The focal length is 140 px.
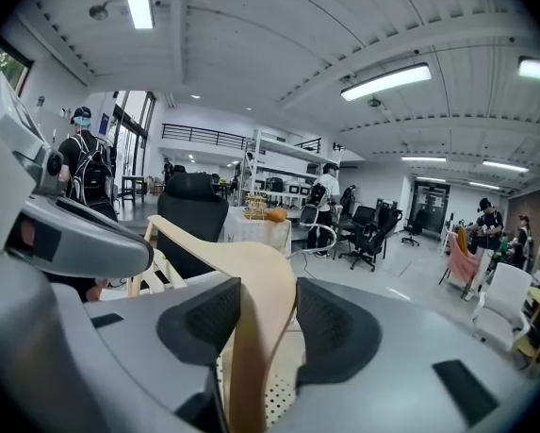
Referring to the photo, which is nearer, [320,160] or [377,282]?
[377,282]

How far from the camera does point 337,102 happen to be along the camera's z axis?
6.863ft

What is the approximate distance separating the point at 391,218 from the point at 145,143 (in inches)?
333.00

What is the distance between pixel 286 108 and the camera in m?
2.429

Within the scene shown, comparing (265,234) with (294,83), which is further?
(294,83)

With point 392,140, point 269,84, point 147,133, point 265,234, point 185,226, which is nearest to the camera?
point 185,226

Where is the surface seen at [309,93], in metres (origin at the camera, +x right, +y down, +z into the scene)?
(0.637, -1.946, 1.786)

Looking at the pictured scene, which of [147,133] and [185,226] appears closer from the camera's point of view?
[185,226]

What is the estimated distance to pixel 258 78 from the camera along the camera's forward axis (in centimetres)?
179.0

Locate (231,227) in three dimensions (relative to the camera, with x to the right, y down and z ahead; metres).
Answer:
(-0.393, 0.117, 1.427)

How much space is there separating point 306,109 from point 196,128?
20.338ft

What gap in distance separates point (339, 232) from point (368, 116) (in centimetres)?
251.5

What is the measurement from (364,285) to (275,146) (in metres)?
2.573

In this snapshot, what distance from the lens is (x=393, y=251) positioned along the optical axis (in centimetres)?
275.6

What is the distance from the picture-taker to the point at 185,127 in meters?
5.934

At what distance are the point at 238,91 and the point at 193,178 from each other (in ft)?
8.361

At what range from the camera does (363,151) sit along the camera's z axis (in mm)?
3827

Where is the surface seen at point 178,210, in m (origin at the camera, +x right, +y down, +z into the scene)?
(-0.612, -0.032, 0.863)

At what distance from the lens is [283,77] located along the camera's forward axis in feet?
5.616

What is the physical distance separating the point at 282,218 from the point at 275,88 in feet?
7.861

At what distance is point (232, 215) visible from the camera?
150.0 cm

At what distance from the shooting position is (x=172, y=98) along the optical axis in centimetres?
435.6

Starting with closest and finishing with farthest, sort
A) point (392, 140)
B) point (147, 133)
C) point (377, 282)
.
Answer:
point (377, 282), point (392, 140), point (147, 133)
